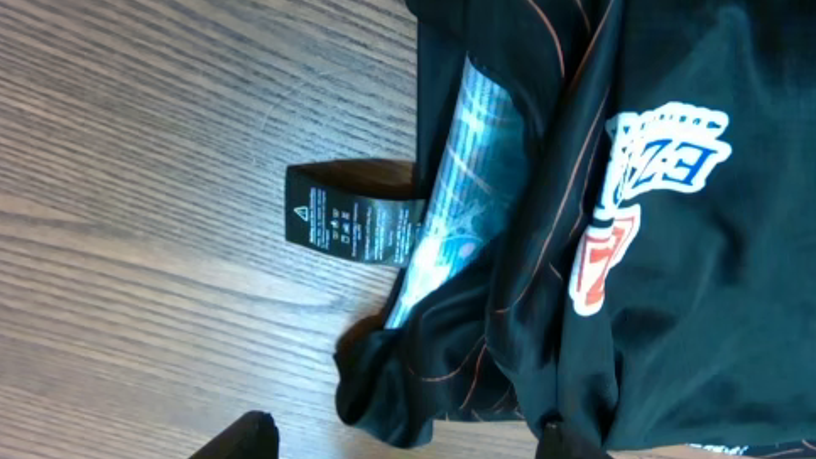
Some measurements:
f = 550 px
In this wrist-camera shot, is the black garment at (764, 336) to the right or the left of the black care tag?
=> Right
To get the black care tag onto the black garment at (764, 336), is the required image direction down or up?
=> Down
Would the fingertips overshoot the level of the black care tag were the gripper moved 9 inches forward along its axis? True or false?
=> True
